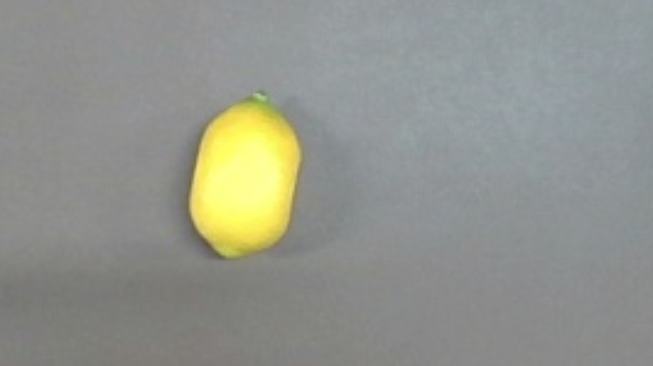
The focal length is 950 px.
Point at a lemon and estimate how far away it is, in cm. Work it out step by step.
Position in the image: (246, 163)
Endpoints: (230, 257), (260, 93)
Size in pixels = √((260 − 230)² + (257 − 93)²) = 167 px
Actual size ≈ 9.4 cm
Distance from the camera = focal length × actual size ÷ size in pixels = 950 × 9.4 ÷ 167 = 53.5 cm
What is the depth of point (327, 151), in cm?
56.5
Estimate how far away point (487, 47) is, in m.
0.55
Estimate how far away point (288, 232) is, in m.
0.57
